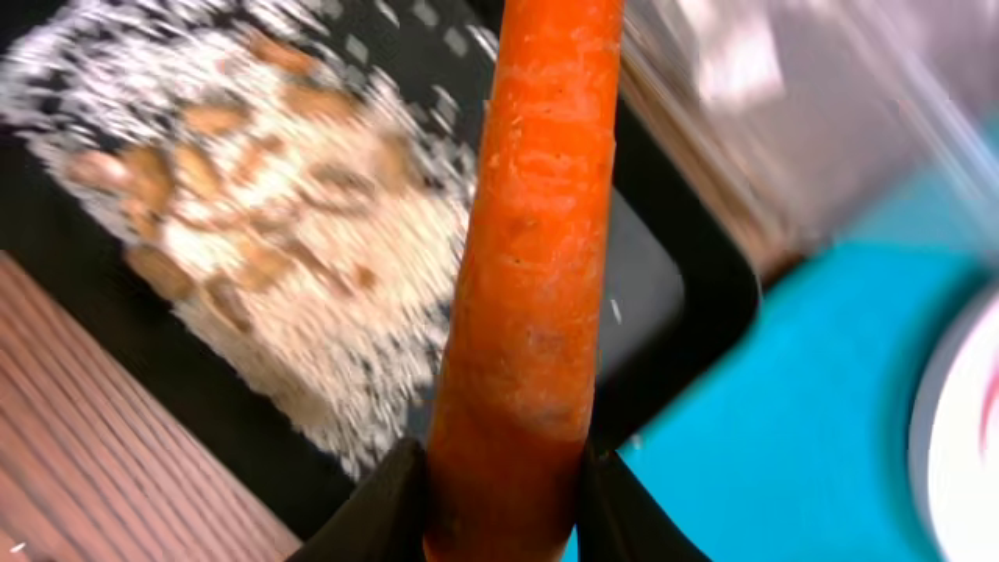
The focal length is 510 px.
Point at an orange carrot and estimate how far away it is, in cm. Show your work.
Pixel: (529, 266)
Edges: (461, 272), (602, 291)
Size in pixels = √((602 - 461)² + (291 - 272)²) = 142 px
Real size ≈ 2.5 cm
Depth = focal length · real size / size in pixels = 510 · 2.5 / 142 = 9.0 cm
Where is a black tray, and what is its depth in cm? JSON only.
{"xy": [657, 297], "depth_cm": 22.1}
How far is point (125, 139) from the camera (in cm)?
19.7
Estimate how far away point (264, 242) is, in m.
0.204
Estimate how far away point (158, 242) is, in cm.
20.1
